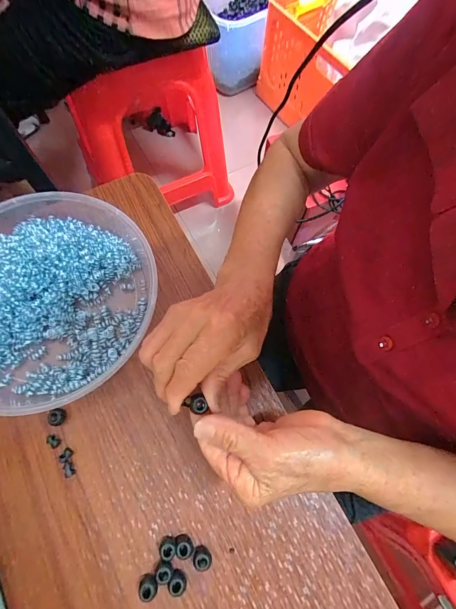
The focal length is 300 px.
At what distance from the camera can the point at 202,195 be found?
1.02 metres

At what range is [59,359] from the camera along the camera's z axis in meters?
0.31

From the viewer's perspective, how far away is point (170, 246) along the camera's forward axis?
366 mm

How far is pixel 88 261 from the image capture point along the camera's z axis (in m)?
0.33

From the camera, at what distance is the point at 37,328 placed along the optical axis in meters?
0.31

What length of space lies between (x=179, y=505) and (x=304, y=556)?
0.391ft

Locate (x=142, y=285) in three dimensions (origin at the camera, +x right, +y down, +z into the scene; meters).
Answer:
(-0.095, -0.021, 0.337)

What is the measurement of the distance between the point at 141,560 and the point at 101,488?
7.0cm

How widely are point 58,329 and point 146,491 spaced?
182mm

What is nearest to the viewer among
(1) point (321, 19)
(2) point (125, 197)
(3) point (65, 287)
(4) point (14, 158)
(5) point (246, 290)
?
(5) point (246, 290)

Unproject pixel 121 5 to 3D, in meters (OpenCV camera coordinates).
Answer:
(-0.166, -0.464, 0.472)

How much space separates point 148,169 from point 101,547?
1246 millimetres

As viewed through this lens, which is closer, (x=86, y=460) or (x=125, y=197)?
(x=86, y=460)

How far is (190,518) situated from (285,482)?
5.17 inches

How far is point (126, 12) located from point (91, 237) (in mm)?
413

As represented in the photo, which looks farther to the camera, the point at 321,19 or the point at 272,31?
the point at 321,19

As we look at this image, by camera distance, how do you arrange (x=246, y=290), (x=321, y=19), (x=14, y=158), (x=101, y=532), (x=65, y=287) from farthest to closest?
(x=321, y=19) > (x=14, y=158) > (x=65, y=287) > (x=101, y=532) > (x=246, y=290)

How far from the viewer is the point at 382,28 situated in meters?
1.11

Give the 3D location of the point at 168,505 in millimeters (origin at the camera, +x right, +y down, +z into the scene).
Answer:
(-55, 185, 281)

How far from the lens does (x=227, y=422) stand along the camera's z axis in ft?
0.72

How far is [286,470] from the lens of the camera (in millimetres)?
199

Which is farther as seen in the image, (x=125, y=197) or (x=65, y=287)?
(x=125, y=197)

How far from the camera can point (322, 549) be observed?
270 millimetres
